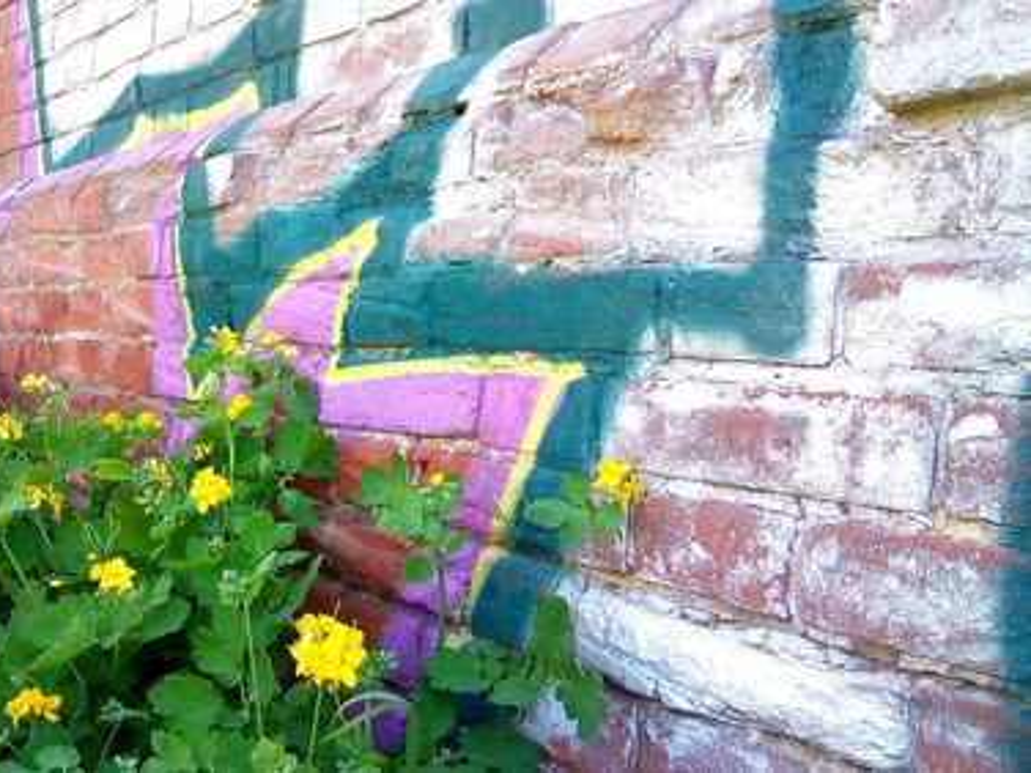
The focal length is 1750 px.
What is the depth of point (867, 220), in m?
1.137
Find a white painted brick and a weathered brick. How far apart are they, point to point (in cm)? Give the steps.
White painted brick: pixel (749, 352), depth ≈ 119.2 cm
Weathered brick: pixel (782, 439), depth ≈ 116.4 cm
Gap across the image ≈ 6.1 cm
Depth gap = 119.2 − 116.4 = 2.8 cm
Distance = √(gap across the image² + depth gap²) = √(6.1² + 2.8²) = 6.7 cm
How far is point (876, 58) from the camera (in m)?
1.132
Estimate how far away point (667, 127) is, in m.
1.261
